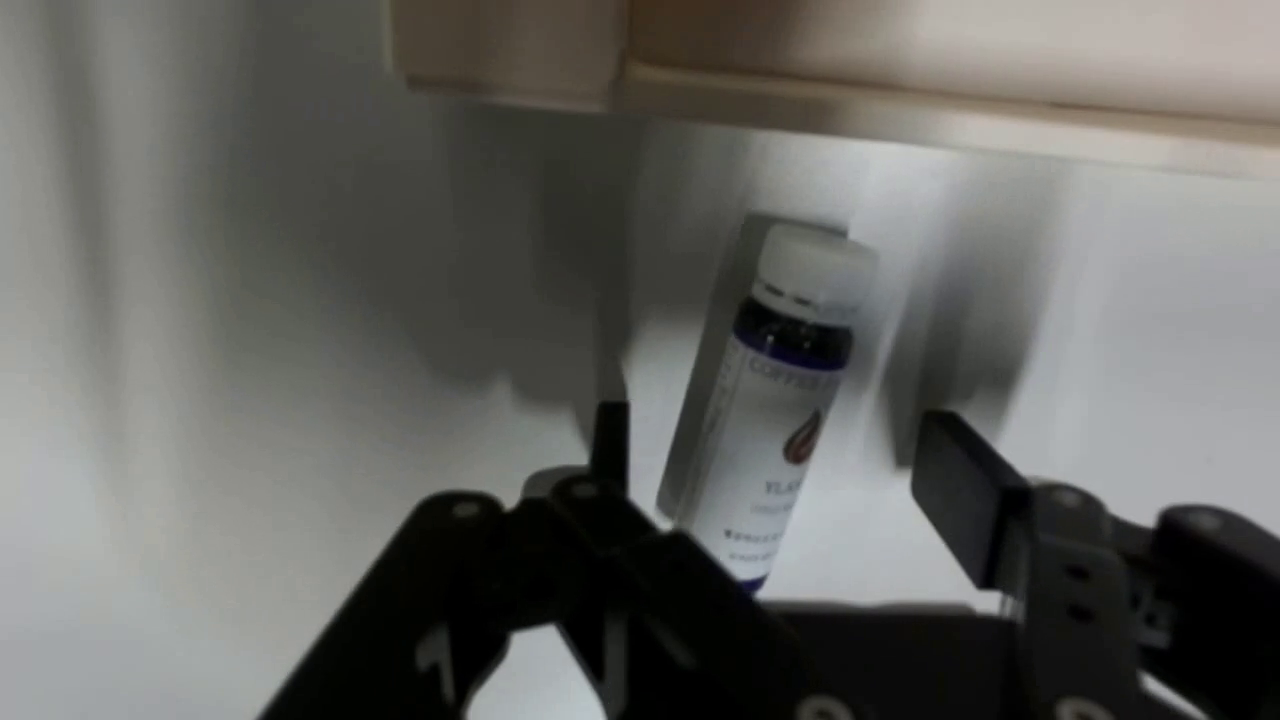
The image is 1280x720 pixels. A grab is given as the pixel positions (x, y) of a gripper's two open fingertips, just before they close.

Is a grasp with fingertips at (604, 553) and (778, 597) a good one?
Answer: No

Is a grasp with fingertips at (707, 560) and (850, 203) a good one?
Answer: Yes

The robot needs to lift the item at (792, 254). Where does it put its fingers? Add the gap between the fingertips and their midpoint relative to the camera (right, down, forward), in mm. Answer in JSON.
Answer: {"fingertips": [[659, 373], [859, 420]], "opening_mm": 46, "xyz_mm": [25, 7, 159]}

